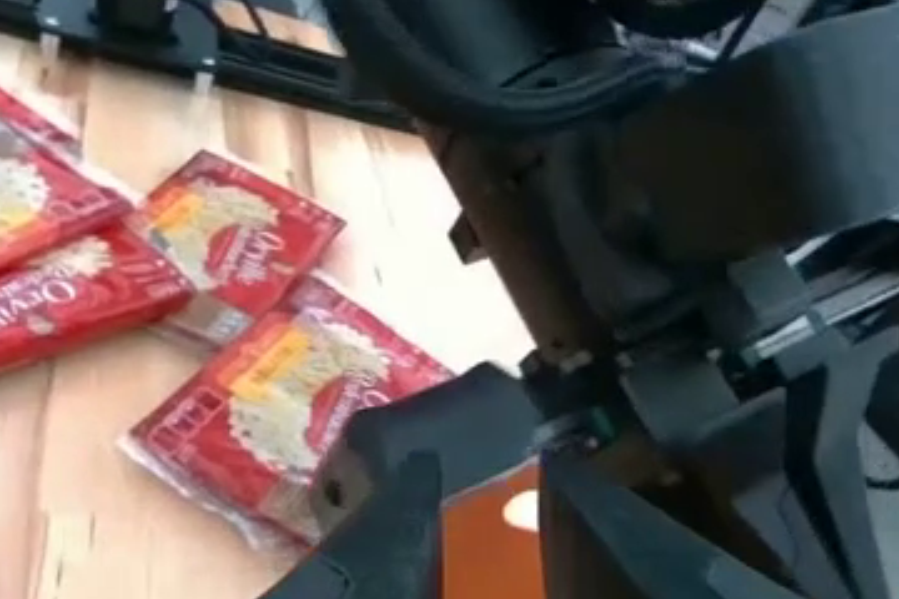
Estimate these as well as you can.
Along the approach direction, how far is the red popcorn bag at (x=235, y=438) past the fingertips?
(a) 0.123 m
(b) 0.069 m
(c) 0.221 m
Answer: c
Based on this wrist cam shot, is the red popcorn bag at (x=235, y=438) left of where the TCP is now?
(a) Yes
(b) No
Answer: a
